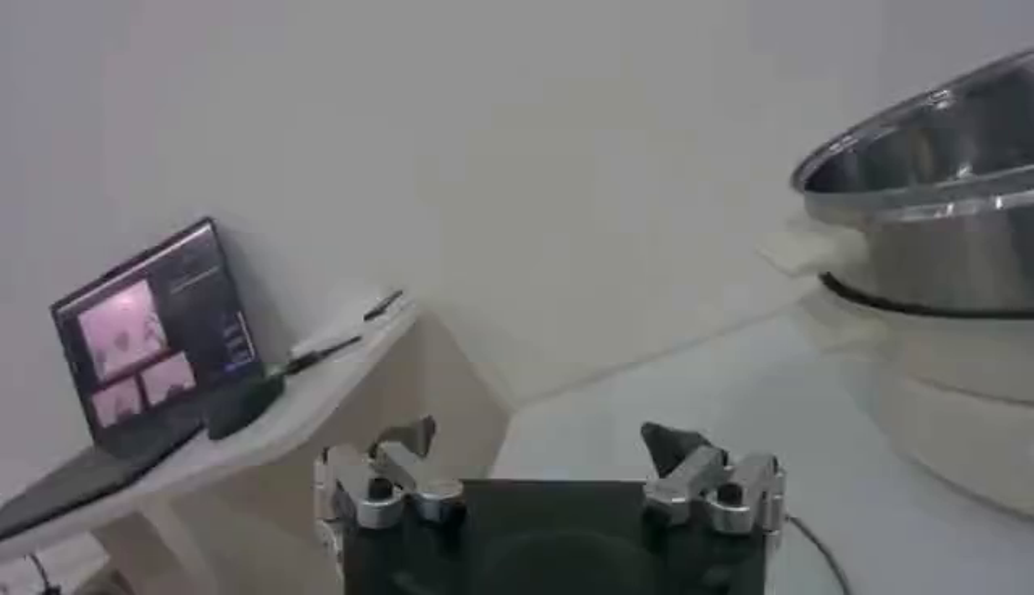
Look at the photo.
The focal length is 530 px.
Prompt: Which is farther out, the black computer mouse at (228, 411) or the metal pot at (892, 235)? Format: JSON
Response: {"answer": "black computer mouse"}

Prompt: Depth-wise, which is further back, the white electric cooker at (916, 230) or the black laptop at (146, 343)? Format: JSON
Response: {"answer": "black laptop"}

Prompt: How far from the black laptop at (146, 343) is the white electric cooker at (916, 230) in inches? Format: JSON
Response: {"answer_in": 38.6}

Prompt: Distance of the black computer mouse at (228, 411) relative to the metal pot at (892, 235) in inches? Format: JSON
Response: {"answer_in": 23.8}

